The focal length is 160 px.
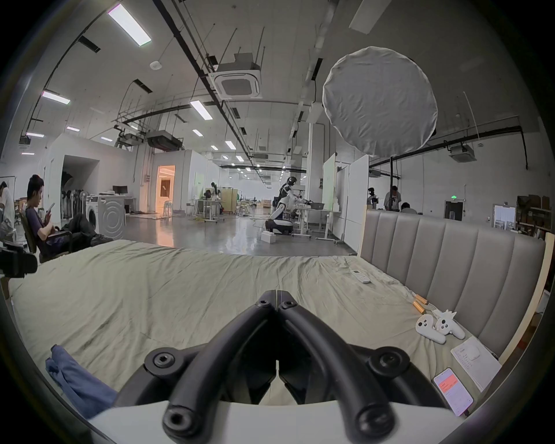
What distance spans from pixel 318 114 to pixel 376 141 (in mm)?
3827

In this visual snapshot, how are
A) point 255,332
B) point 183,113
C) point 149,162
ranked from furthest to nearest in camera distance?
point 149,162
point 183,113
point 255,332

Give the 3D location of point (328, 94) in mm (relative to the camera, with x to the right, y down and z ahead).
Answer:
(369, -932, 924)

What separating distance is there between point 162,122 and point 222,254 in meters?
7.771

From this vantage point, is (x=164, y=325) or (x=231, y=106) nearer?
(x=164, y=325)

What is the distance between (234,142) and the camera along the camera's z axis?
7.155 m

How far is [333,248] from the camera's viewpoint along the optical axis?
3229mm

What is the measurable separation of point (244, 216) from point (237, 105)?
486.2cm

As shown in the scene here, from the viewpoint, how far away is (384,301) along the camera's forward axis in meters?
0.518

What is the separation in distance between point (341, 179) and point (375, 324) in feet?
12.721

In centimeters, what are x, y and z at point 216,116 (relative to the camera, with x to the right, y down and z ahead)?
(-255.2, -437.8, 559.4)

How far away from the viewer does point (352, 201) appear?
3.103 metres

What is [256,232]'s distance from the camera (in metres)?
4.343

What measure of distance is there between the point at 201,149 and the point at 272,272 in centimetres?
819.0

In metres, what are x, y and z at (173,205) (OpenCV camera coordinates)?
(-4.602, -0.758, 6.311)

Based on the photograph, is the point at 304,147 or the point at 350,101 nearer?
the point at 350,101

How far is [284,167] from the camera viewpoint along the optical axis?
24.179 feet

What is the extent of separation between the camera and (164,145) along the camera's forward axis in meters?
5.463

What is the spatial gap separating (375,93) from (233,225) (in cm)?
495.3

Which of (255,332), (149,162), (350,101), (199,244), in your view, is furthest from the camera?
(149,162)

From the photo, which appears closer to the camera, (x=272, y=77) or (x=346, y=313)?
(x=346, y=313)

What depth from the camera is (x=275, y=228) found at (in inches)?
160.59

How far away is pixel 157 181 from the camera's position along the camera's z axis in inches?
238.86
